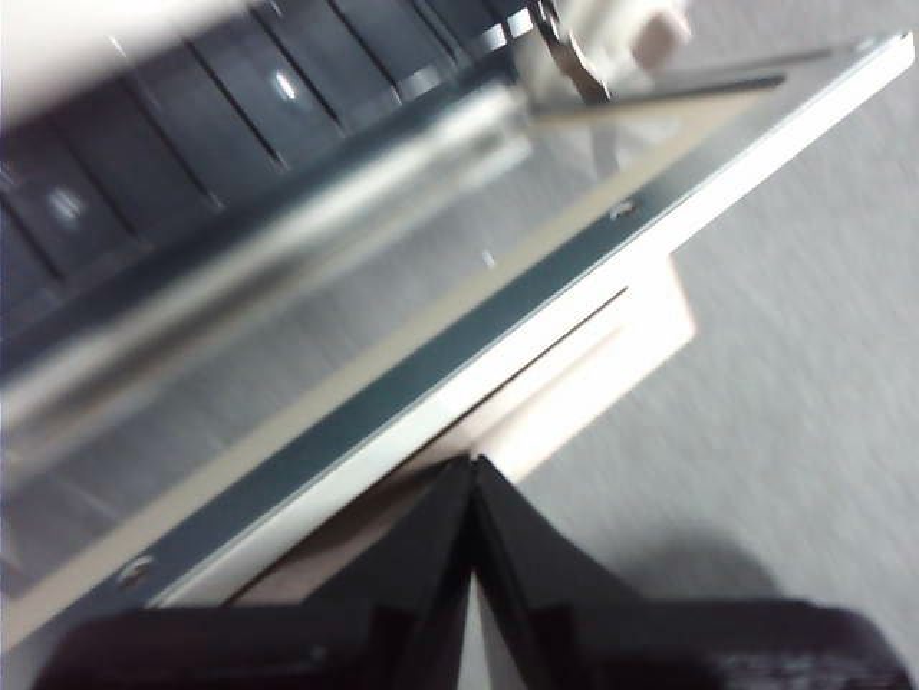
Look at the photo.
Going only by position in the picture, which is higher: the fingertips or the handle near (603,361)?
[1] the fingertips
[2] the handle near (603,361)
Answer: 2
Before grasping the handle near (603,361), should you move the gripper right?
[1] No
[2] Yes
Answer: 2
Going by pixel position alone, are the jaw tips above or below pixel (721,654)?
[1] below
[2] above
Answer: 2
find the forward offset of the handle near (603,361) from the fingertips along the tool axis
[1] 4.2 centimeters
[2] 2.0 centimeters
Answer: 1
